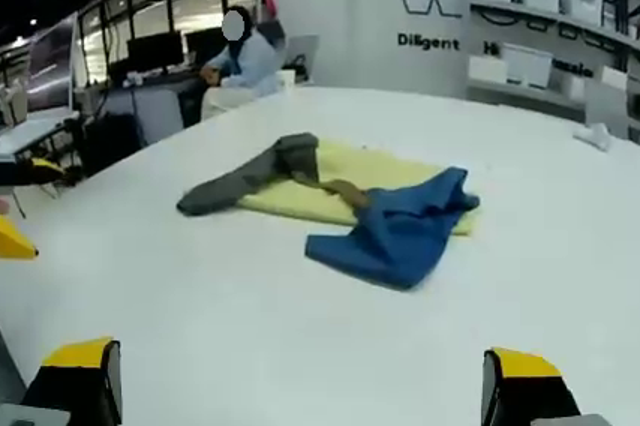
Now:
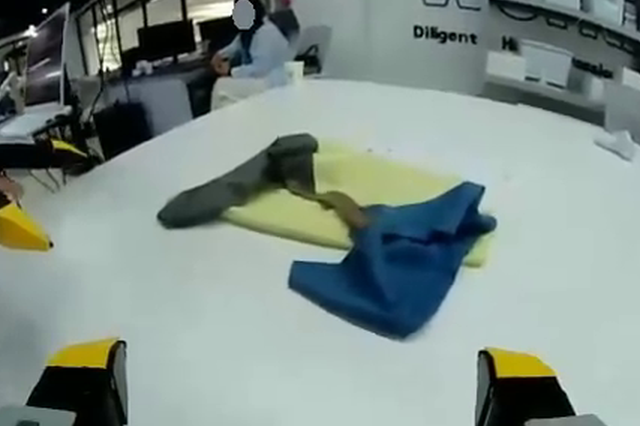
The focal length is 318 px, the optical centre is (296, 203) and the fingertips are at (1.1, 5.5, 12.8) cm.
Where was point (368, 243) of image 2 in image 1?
[371, 218]
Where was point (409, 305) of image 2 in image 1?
[410, 263]
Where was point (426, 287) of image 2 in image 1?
[423, 250]
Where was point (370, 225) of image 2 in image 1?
[372, 205]
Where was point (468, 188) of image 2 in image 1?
[453, 172]
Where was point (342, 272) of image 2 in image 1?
[351, 241]
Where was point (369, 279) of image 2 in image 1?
[375, 245]
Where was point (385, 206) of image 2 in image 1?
[383, 189]
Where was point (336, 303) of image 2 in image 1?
[347, 265]
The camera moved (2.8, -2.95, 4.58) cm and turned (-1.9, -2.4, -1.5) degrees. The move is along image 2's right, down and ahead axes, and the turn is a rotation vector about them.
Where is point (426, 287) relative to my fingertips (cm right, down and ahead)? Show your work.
In image 1: (423, 250)
Lens distortion: too large to triangulate
Depth by eye ≈ 24.6 cm
Right of the camera ≈ 10.9 cm
Down from the camera ≈ 7.1 cm
From the fingertips = (right, down, depth) − fingertips = (10.9, 7.1, 24.6) − (1.1, 5.5, 12.8) = (9.8, 1.6, 11.8) cm
If I closed now, would that point be between the fingertips? no
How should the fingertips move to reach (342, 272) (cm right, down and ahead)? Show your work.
In image 1: (351, 241)
Lens distortion: small
With the camera's turn undone = (351, 241) rotated by (1.9, 2.4, 1.5) degrees = (364, 232)
Shift in y = 232 − 272 = -40 px
Pixels from centre = 232 − 203 = 29 px
Depth = (focal length × move down − pixels from centre × move ahead) ÷ shift = (318 × (-2.95) − 29 × 4.58) ÷ (-40) = (-938.1 − 132.82) ÷ (-40) = -1070.92 ÷ (-40) = 26.8 cm
Right of the camera = (x − centre x) × depth ÷ focal length = (342 − 296) × 26.8 ÷ 318 = 3.9 cm
Down from the camera = (y − centre y) × depth ÷ focal length = (272 − 203) × 26.8 ÷ 318 = 5.8 cm
From the fingertips = (right, down, depth) − fingertips = (3.9, 5.8, 26.8) − (1.1, 5.5, 12.8) = (2.8, 0.3, 14.0) cm
If I closed now, would that point be between the fingertips? no
